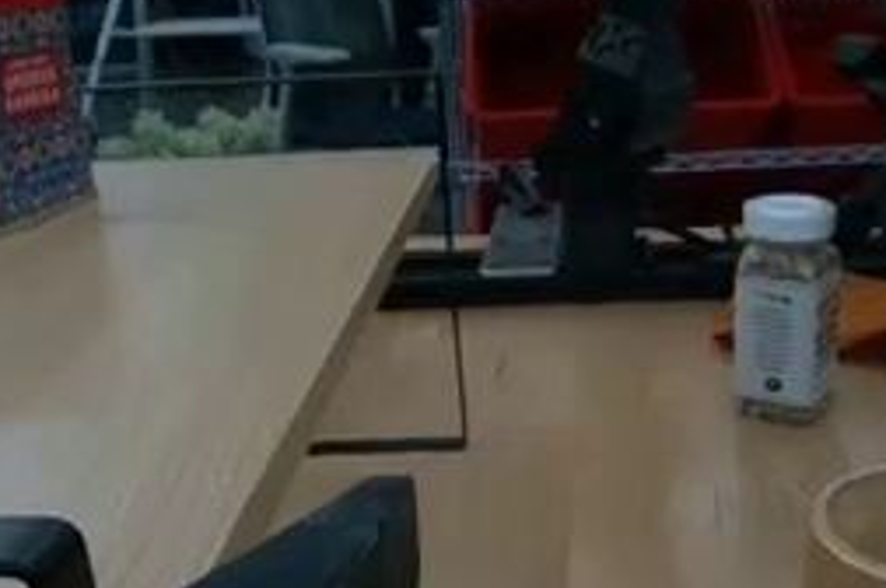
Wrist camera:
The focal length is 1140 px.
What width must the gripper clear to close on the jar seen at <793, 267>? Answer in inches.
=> 1.9 inches
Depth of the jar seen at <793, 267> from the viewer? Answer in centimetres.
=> 54.9 centimetres
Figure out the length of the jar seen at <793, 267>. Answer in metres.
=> 0.112 metres
